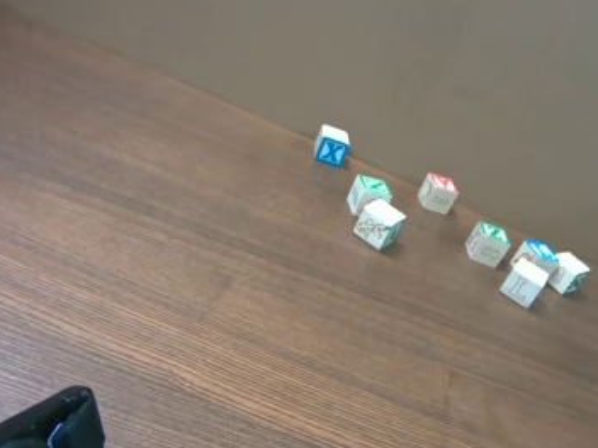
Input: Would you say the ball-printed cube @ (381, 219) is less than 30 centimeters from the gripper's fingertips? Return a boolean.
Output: false
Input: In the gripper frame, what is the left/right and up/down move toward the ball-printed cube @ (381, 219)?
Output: right: 0.6 centimeters, then down: 13.6 centimeters
